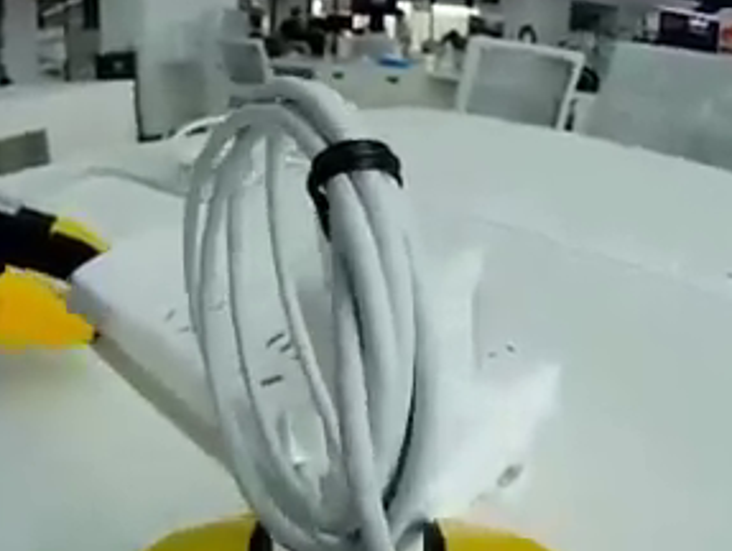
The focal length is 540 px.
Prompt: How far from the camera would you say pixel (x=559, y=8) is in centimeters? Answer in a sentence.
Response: The camera is 455.3 centimeters from pixel (x=559, y=8).

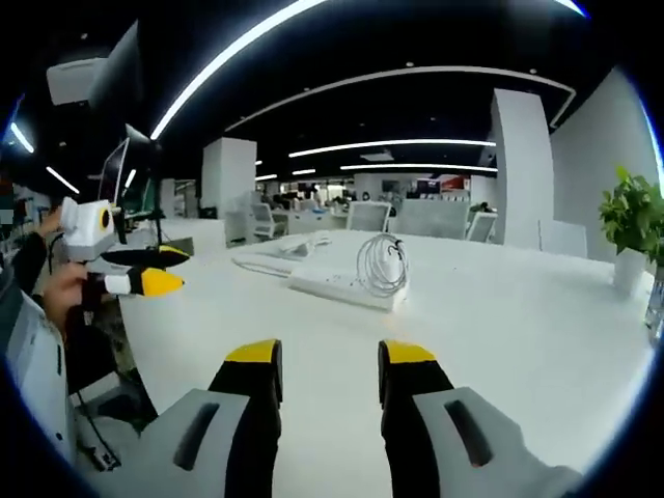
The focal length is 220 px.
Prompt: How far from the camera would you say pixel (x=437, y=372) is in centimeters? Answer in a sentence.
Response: The camera is 7.4 centimeters from pixel (x=437, y=372).

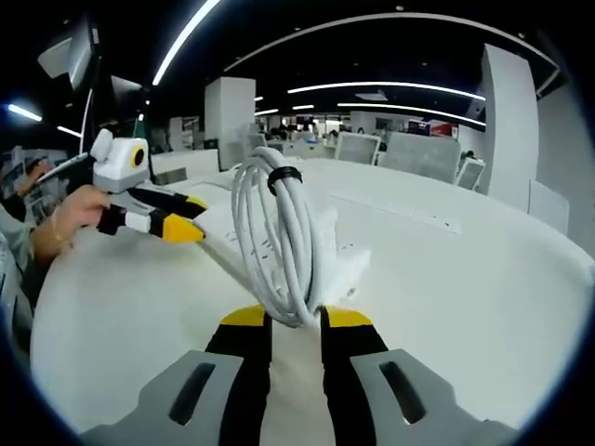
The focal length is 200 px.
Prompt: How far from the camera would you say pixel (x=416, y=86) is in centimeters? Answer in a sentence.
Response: The camera is 286.5 centimeters from pixel (x=416, y=86).

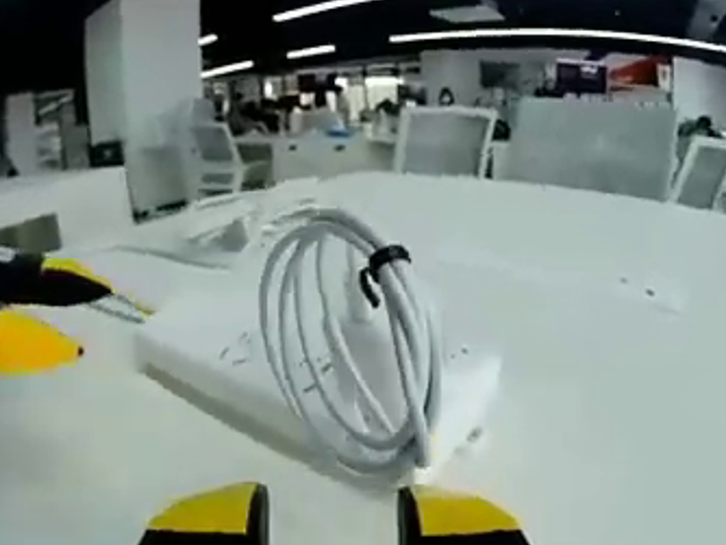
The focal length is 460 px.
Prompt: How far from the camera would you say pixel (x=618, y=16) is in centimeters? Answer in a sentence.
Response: The camera is 373.9 centimeters from pixel (x=618, y=16).

